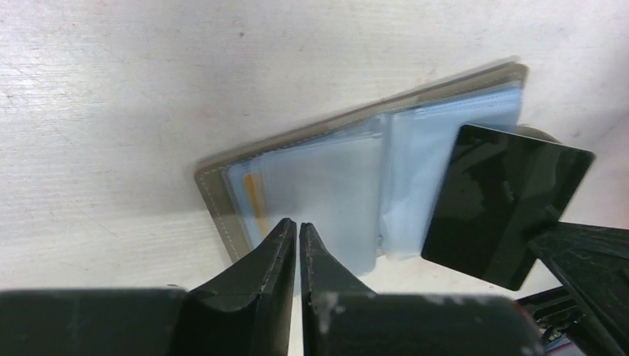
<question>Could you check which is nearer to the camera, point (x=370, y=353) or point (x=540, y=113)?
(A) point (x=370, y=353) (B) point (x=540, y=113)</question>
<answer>(A) point (x=370, y=353)</answer>
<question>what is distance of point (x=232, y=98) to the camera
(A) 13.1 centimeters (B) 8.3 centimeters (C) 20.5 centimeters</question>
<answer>(A) 13.1 centimeters</answer>
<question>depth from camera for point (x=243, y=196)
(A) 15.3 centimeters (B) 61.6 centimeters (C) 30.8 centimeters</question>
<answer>(A) 15.3 centimeters</answer>
